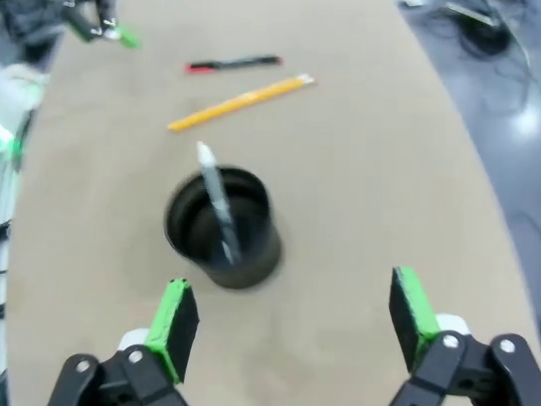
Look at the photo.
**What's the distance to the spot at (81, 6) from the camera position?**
31.0 centimeters

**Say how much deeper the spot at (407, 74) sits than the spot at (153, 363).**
33.2 centimeters

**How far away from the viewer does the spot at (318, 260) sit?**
34.1 centimeters

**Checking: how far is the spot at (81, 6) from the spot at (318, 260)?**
36.6 centimeters

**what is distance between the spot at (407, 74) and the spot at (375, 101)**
6.7 centimeters

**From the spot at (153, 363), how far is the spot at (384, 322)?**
26.7 centimeters

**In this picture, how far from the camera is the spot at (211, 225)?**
33.2 centimeters

